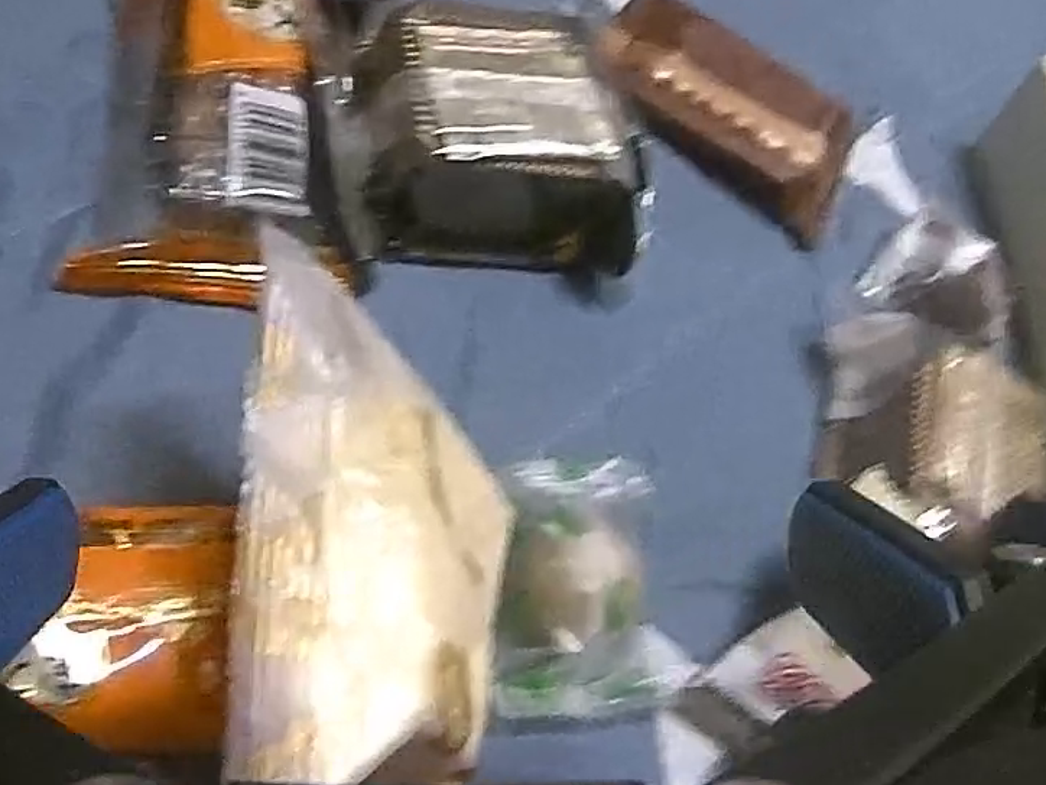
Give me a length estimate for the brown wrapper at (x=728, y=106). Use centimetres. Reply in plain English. The estimate for the length of the brown wrapper at (x=728, y=106) is 8.5 centimetres.
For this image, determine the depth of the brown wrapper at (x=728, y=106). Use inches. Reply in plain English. From where the picture was taken, the brown wrapper at (x=728, y=106) is about 12.2 inches away.
